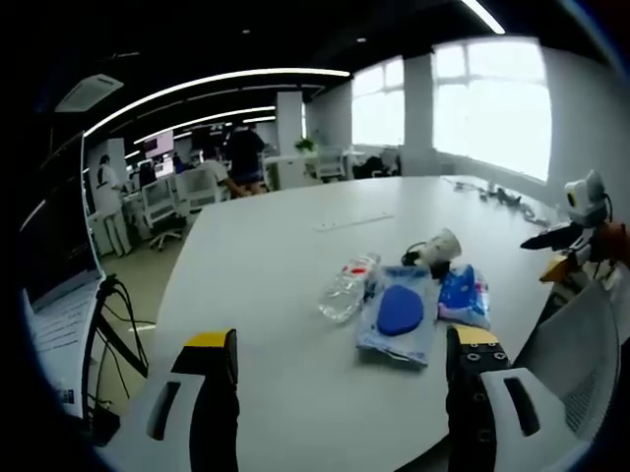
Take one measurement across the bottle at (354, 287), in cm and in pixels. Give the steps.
Real size ≈ 6.0 cm
Edge pixels: (337, 274), (364, 296)
Size in the image = √((364 − 337)² + (296 − 274)²) = 35 px
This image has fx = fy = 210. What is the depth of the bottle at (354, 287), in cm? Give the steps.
Distance from the camera = focal length × real size ÷ size in the image = 210 × 6.0 ÷ 35 = 36.0 cm
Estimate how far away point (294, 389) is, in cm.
21.3
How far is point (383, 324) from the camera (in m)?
0.297
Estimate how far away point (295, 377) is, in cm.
23.0
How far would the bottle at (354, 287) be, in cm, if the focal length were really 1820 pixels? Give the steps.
Distance from the camera = focal length × real size ÷ size in the image = 1820 × 6.0 ÷ 35 = 312.0 cm
